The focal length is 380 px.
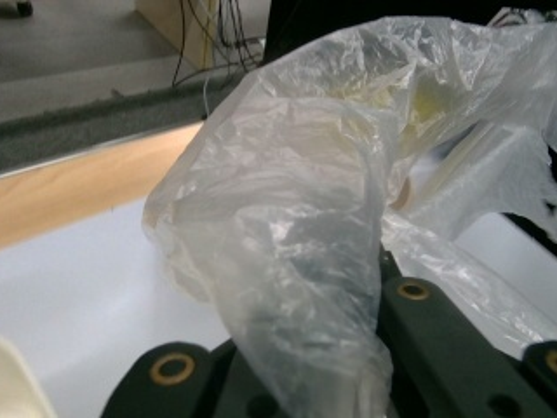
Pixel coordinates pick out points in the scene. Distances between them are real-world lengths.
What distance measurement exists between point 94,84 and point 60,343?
1.34 m

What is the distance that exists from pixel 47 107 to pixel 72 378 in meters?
1.26

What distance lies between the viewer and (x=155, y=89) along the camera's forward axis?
4.737ft

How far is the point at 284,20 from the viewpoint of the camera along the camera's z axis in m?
1.35

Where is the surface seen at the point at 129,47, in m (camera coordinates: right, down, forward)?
(-0.623, -0.675, 1.584)

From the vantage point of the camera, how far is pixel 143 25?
5.672 ft

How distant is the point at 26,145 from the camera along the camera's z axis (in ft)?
3.73

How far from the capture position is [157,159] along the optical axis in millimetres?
426

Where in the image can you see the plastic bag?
(312, 218)

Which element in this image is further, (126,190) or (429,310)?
(126,190)

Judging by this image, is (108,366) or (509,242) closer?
(108,366)

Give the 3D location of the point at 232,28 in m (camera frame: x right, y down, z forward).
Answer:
(-0.193, -0.756, 1.579)

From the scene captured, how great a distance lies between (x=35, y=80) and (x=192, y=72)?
56.2 cm

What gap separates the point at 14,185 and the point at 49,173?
0.103 ft

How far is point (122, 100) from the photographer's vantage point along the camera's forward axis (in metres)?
1.36

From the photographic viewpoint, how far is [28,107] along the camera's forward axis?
123.1 centimetres

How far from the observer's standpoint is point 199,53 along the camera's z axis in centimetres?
152.1

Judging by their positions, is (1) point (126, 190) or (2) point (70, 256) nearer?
(2) point (70, 256)
